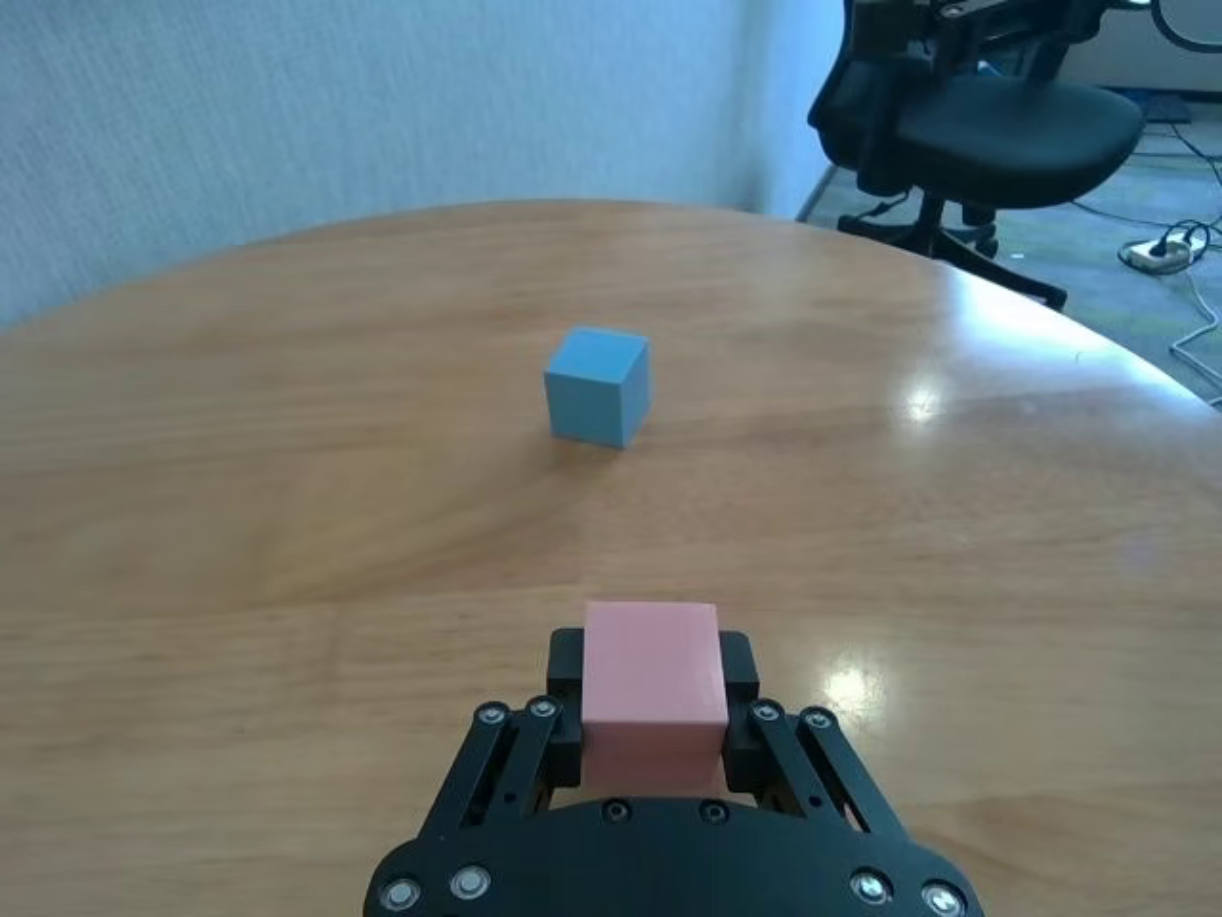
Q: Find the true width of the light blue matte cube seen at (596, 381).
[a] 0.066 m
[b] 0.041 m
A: [b]
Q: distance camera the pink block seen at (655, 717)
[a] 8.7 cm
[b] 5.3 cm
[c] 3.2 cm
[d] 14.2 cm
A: [d]
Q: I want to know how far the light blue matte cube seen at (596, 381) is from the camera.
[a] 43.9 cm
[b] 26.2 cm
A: [b]
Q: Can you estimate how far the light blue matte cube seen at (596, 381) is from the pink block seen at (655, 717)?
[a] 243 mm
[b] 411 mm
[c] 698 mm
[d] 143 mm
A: [d]
